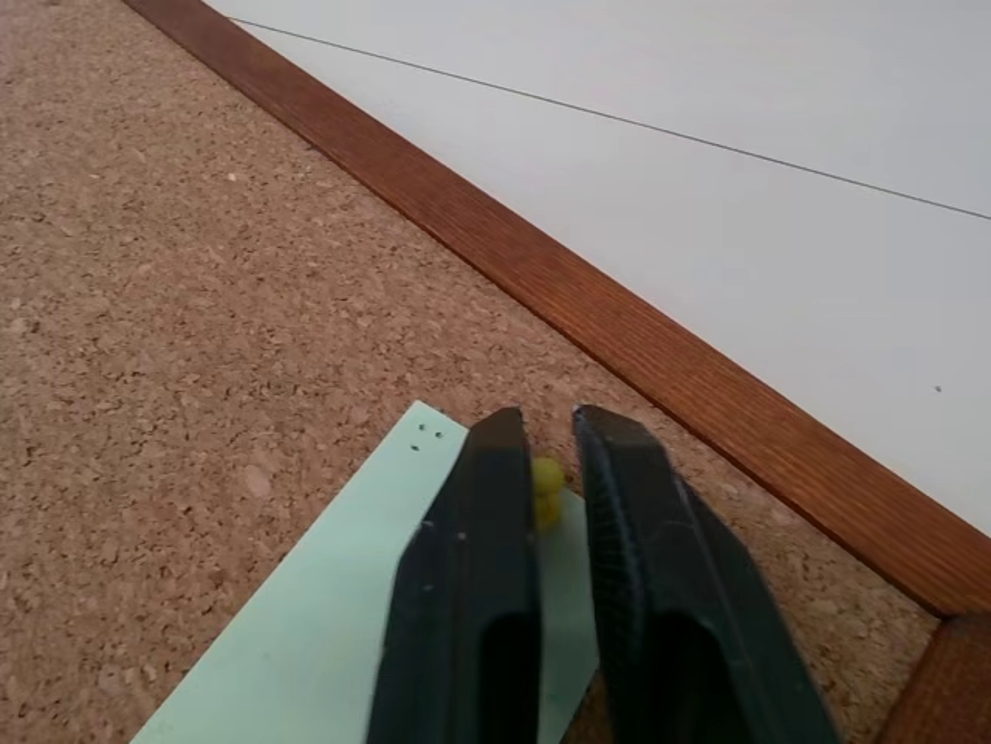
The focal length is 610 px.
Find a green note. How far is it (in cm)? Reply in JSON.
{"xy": [358, 620], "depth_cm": 9.2}
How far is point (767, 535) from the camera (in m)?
0.100
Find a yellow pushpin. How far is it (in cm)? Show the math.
Position in the image: (547, 479)
Endpoints: (548, 457), (553, 529)
Span in the image = √((553 − 548)² + (529 − 457)²) = 72 px
Physical span ≈ 1.2 cm
Distance = focal length × physical span / span in the image = 610 × 1.2 / 72 = 10.2 cm
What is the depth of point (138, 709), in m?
0.085
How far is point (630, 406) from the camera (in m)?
0.114
